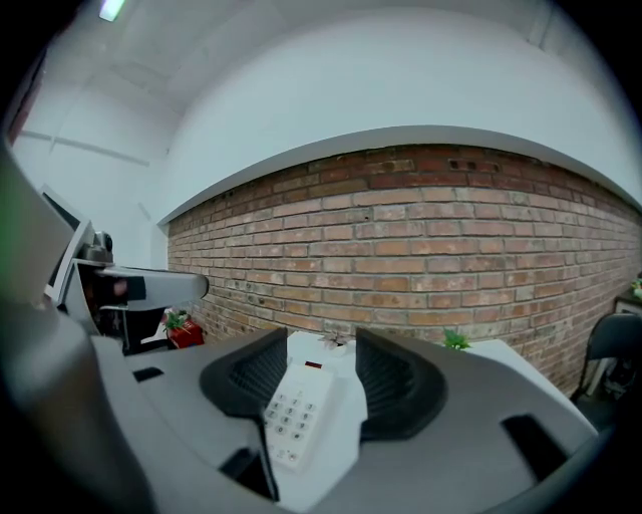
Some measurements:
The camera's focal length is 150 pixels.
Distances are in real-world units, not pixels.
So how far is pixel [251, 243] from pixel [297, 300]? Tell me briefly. 35.7 cm or so.
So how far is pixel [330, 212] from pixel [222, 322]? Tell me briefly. 90.4 cm or so.
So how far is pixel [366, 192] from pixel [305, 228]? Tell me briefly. 26.4 cm or so.
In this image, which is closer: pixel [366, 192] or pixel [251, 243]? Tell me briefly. Closer: pixel [366, 192]
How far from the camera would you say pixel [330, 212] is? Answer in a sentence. Pixel [330, 212] sits about 54.7 cm away.
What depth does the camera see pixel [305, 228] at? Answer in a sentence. The depth is 58.4 cm.
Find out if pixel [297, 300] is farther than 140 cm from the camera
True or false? False
